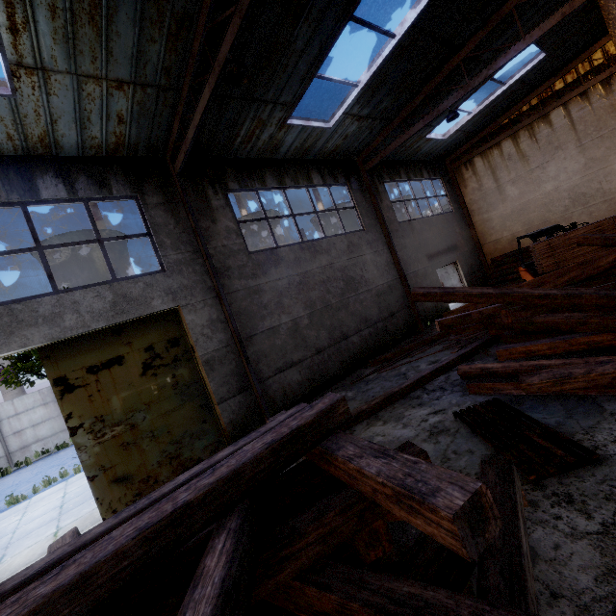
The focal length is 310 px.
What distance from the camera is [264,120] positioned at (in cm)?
870

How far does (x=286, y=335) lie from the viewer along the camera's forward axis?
943 centimetres

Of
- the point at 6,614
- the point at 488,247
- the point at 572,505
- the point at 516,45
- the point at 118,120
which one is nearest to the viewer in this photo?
the point at 6,614

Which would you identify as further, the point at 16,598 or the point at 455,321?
the point at 455,321

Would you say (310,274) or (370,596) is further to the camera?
(310,274)

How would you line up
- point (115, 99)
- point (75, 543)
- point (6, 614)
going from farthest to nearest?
point (115, 99)
point (75, 543)
point (6, 614)

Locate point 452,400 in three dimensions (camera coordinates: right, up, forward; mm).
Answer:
(2853, -1829, 6066)

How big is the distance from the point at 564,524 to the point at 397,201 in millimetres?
13683

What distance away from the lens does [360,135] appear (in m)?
11.6

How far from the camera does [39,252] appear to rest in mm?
6469

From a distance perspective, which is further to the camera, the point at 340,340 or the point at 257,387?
the point at 340,340

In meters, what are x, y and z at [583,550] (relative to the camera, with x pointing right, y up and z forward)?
(2.34, -2.06, 2.62)

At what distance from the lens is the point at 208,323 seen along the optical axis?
26.7ft

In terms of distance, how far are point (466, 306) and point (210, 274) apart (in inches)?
281

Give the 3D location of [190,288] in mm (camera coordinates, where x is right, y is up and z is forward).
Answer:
(-3080, 516, 8047)

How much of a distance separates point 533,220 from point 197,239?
54.7 ft

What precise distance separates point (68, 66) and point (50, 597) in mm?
7447

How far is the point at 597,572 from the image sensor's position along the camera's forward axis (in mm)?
2426

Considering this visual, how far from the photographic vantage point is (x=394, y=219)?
13945 mm

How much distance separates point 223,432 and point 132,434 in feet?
6.84

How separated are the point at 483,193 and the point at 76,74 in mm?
18362

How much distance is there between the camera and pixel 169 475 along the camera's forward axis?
7.11m

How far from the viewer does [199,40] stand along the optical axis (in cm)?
572
